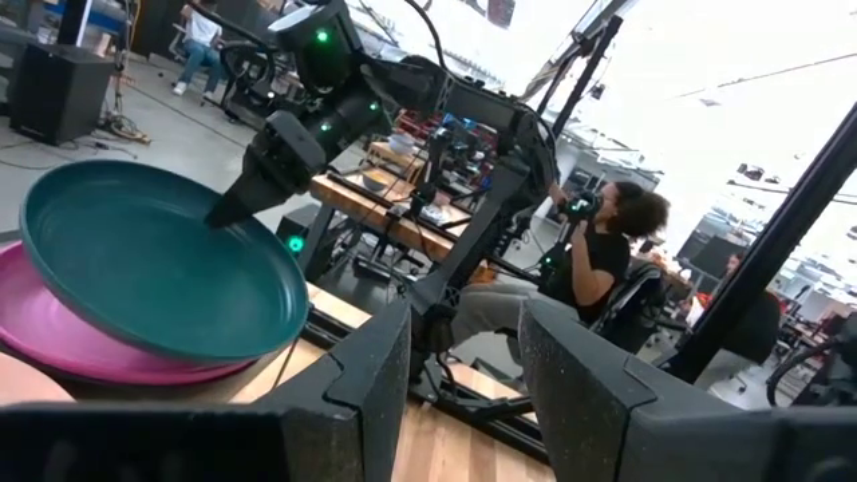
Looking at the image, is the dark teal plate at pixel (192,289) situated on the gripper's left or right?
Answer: Left
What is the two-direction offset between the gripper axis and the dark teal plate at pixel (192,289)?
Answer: Left by 8.7 inches / down by 4.3 inches
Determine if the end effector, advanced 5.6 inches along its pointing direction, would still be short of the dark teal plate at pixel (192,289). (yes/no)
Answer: Yes
